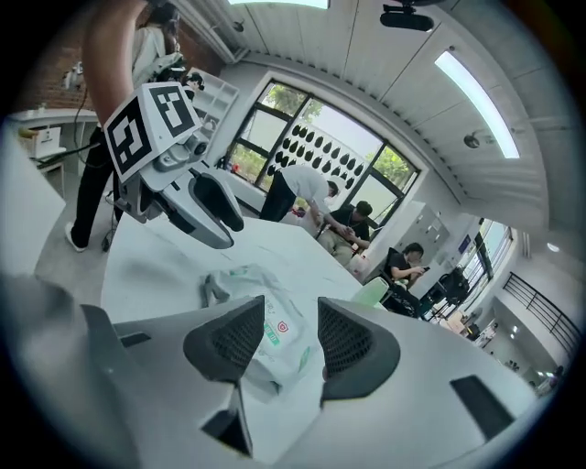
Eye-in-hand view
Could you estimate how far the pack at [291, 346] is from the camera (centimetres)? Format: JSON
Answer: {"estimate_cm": 16}
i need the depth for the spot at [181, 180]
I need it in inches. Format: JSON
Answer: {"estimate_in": 5}
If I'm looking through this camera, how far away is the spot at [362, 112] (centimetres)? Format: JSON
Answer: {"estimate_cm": 177}
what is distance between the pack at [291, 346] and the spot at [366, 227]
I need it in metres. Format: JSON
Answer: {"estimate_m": 1.88}
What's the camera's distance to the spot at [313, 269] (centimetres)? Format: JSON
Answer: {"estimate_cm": 44}
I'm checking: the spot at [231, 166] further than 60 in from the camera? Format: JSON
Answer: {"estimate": true}
